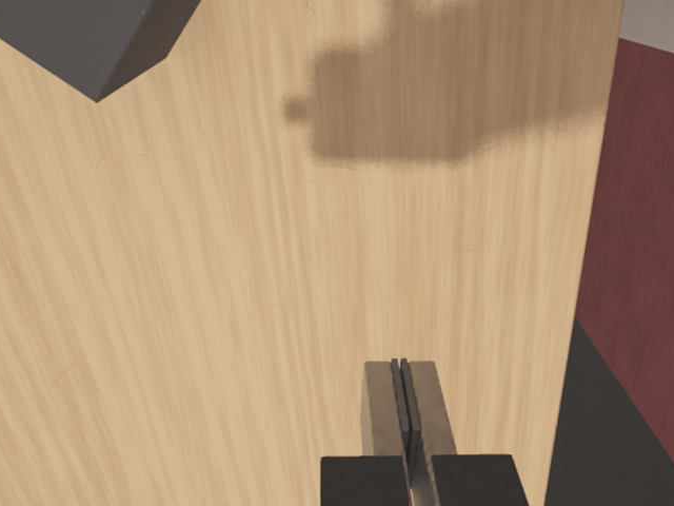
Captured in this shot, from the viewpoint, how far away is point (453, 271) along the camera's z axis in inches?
13.92

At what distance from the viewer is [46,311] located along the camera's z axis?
363 mm

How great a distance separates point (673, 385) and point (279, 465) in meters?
0.545

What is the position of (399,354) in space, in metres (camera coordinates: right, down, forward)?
(0.044, 0.071, 0.385)

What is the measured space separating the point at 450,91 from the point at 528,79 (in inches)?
1.66

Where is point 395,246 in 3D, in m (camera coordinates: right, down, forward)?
(0.037, -0.004, 0.344)

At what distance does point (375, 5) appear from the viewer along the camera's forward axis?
27.9 cm

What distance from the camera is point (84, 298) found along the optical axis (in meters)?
0.359

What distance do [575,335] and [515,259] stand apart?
1351 mm

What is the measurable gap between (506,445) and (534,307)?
129 millimetres

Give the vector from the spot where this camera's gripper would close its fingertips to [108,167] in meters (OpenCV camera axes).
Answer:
(-0.145, -0.085, 0.168)

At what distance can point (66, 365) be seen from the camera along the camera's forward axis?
384mm

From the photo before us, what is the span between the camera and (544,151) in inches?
12.45

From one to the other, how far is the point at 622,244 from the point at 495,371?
1.716 ft

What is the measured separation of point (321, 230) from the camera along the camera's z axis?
1.110 feet

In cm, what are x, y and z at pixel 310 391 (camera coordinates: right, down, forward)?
(-1.9, 10.0, 39.9)

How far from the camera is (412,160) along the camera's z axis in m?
0.318

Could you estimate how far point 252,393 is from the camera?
15.73 inches

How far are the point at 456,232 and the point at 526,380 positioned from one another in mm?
135
